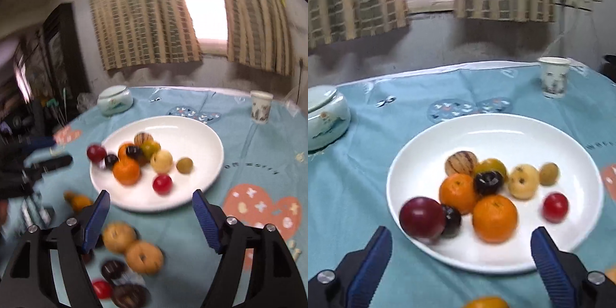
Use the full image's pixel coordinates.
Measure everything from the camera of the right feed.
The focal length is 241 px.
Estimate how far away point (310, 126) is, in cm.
34.0
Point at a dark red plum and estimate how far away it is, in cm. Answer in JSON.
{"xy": [422, 218], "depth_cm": 19.6}
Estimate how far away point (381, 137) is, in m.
0.388
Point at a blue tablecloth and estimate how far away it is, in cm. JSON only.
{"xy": [343, 215], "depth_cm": 26.4}
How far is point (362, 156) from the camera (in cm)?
35.0
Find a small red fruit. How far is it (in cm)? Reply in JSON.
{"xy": [555, 207], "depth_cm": 23.4}
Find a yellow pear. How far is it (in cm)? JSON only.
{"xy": [523, 180], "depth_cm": 25.8}
